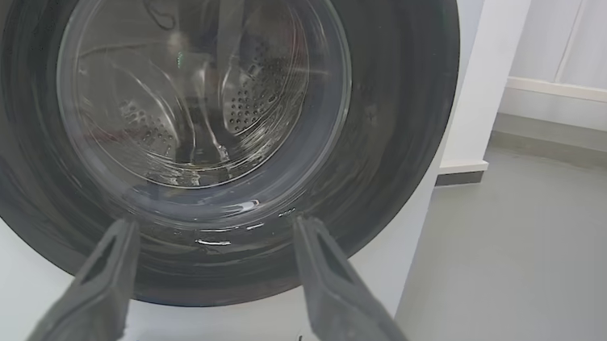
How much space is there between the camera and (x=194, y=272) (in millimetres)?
452

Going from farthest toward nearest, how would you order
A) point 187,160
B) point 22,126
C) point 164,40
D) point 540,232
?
point 540,232
point 187,160
point 164,40
point 22,126

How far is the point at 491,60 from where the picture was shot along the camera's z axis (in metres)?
1.259

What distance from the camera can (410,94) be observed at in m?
0.430

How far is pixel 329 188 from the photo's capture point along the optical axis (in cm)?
46.8

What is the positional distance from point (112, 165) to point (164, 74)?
12.2 cm

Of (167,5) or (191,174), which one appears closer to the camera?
(167,5)

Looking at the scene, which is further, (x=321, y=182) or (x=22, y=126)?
(x=321, y=182)

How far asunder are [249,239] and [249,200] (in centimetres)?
5.4

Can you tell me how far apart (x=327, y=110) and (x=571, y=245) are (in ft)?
3.134

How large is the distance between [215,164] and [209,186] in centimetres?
3.1

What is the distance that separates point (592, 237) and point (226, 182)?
3.583ft

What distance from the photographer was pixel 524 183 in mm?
1440

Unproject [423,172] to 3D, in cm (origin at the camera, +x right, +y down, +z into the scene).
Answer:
(12.6, 0.3, 46.5)

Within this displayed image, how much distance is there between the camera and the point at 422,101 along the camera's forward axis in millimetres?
433

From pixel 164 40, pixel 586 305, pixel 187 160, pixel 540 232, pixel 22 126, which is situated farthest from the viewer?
pixel 540 232

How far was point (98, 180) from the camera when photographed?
41.7 centimetres

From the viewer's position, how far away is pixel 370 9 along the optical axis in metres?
0.394

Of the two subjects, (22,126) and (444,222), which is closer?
(22,126)

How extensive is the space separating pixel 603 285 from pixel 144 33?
1095 millimetres

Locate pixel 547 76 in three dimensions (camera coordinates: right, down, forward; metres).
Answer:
(0.997, -0.387, 1.880)

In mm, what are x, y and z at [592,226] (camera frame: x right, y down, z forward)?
(782, 157, 1223)

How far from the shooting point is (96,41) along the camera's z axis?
0.375 m
